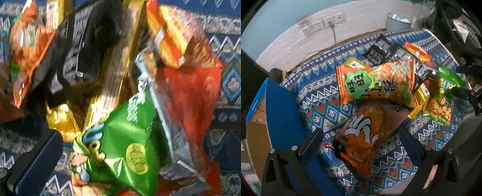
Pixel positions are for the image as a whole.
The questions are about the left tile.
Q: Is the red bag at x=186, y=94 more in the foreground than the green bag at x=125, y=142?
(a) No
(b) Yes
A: a
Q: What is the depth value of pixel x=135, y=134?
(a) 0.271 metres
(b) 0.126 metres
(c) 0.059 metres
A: b
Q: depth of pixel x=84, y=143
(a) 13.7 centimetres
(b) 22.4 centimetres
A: a
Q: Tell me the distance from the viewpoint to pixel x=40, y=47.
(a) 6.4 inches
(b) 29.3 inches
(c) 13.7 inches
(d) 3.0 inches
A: a
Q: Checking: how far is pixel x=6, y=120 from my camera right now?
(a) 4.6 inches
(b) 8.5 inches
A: b
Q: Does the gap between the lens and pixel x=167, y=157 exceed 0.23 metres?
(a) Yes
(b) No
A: b
